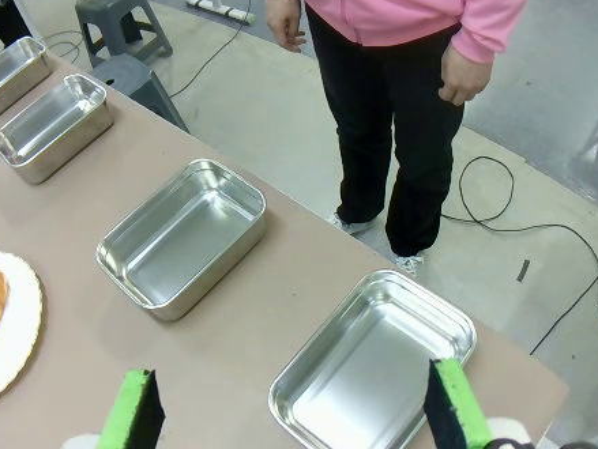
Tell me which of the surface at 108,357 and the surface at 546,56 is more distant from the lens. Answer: surface at 546,56
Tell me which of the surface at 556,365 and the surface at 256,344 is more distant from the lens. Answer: surface at 556,365
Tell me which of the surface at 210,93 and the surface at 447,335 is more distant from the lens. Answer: surface at 210,93
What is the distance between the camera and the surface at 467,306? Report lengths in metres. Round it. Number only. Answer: 1.4
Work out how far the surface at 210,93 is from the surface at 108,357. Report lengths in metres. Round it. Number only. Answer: 1.8
